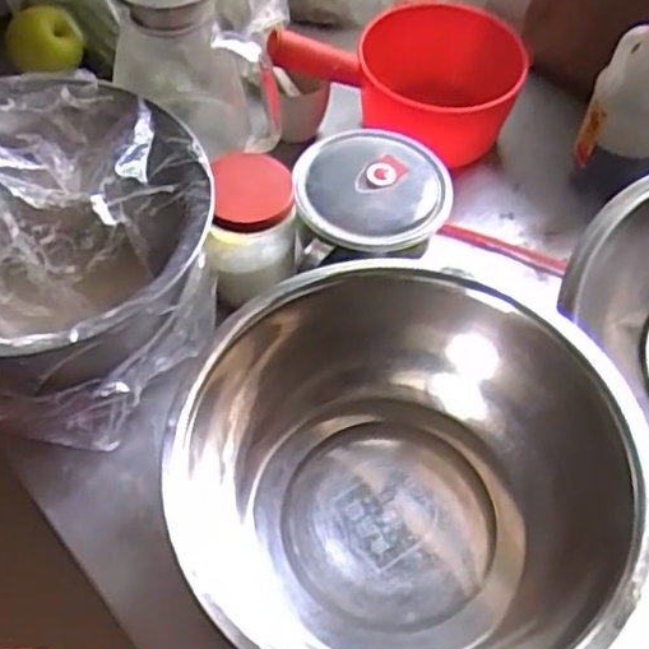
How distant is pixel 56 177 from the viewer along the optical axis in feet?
2.151

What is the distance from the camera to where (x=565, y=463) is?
62.1 cm

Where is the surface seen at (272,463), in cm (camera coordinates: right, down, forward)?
(-4.4, 11.8, 67.4)

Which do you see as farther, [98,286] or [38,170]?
[98,286]

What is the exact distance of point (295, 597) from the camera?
2.011 ft

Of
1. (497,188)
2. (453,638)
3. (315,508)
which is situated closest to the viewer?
(453,638)

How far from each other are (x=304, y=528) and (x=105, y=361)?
20.8cm

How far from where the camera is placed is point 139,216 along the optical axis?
659 millimetres

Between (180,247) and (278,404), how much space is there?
0.488 feet

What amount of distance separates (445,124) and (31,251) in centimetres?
43.6

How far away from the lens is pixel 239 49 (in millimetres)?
713

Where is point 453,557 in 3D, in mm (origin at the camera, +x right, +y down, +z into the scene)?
(102, 184, 626)

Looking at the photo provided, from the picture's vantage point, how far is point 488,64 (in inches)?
32.52

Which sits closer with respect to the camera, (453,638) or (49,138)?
(453,638)

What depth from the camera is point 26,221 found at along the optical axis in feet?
2.047

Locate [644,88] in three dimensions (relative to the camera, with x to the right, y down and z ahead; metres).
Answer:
(0.303, -0.223, 0.739)

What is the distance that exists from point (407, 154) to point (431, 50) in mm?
182

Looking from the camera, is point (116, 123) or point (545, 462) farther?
point (116, 123)

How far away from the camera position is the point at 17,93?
0.691m

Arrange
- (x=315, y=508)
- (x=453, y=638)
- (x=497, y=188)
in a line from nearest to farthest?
(x=453, y=638)
(x=315, y=508)
(x=497, y=188)

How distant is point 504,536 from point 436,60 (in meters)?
0.516

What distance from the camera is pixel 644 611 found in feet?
2.000

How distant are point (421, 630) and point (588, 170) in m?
0.506
